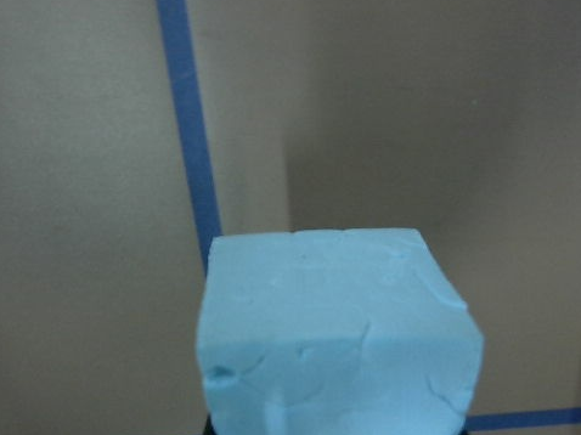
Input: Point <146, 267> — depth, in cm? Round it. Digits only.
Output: 23
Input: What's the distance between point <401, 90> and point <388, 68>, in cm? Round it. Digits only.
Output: 1
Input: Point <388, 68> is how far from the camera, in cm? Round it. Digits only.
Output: 20
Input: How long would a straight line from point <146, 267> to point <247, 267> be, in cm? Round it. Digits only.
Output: 10
